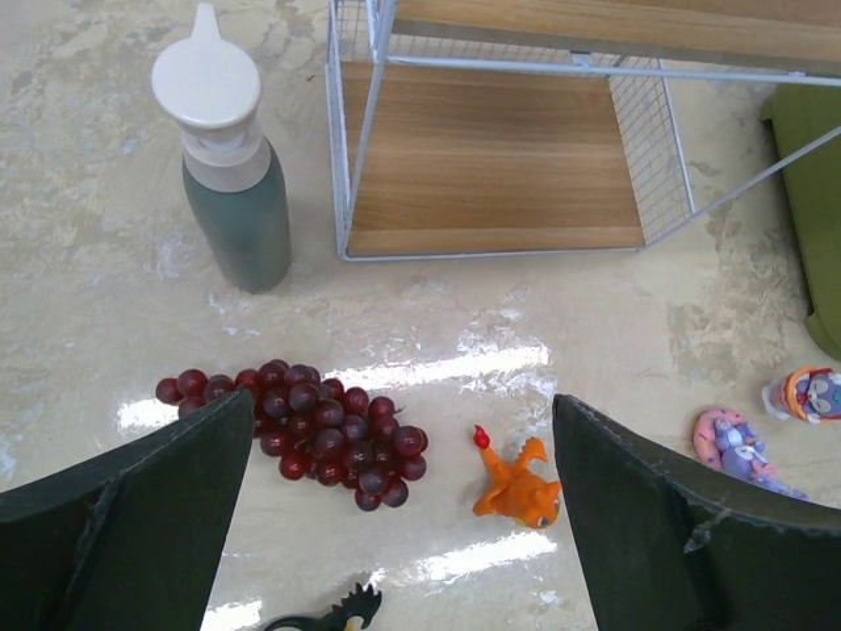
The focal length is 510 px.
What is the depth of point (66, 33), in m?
0.434
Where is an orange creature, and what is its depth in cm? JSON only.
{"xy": [521, 496], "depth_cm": 38.3}
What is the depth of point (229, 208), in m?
0.297
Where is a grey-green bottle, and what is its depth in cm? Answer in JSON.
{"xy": [205, 79], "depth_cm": 23.2}
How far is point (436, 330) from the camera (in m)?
0.447
